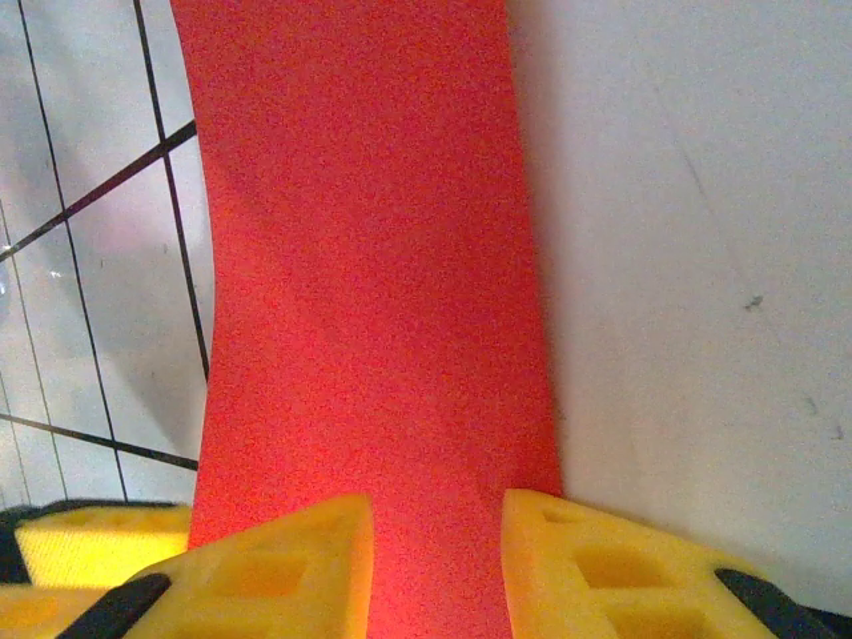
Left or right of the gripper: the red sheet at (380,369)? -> left
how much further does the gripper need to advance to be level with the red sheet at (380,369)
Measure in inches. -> ~0.9in
